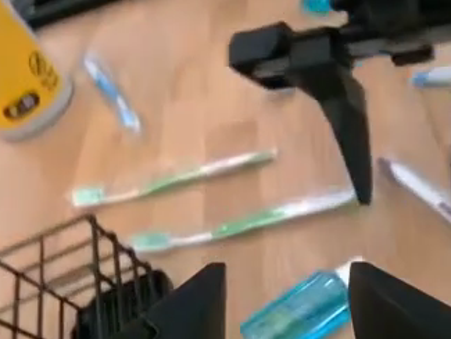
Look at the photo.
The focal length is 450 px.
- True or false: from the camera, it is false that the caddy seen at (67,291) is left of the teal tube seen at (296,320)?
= false
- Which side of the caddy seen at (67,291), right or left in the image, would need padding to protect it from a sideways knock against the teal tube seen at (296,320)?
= right
